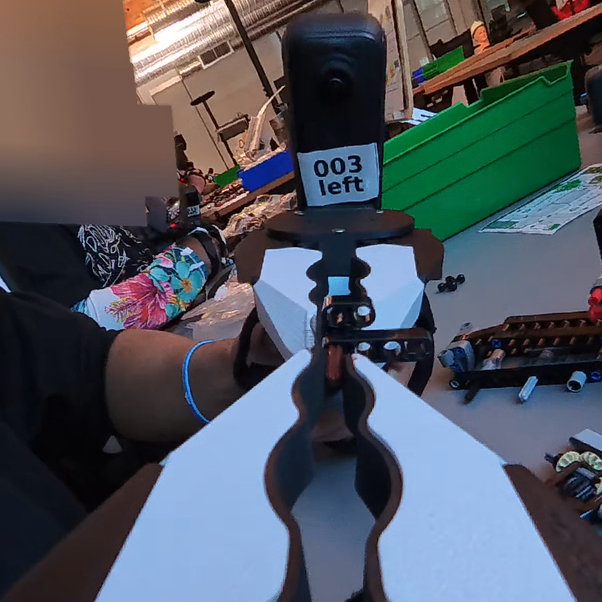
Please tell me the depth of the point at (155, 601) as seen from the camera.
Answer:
The point at (155, 601) sits about 6.7 cm away.
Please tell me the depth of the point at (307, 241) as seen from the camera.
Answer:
The point at (307, 241) sits about 26.4 cm away.
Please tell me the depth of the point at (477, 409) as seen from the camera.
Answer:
The point at (477, 409) sits about 29.1 cm away.
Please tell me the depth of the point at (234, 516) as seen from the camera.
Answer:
The point at (234, 516) sits about 8.0 cm away.
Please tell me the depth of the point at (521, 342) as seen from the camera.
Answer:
The point at (521, 342) sits about 29.2 cm away.
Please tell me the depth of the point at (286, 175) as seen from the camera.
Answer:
The point at (286, 175) sits about 302.5 cm away.
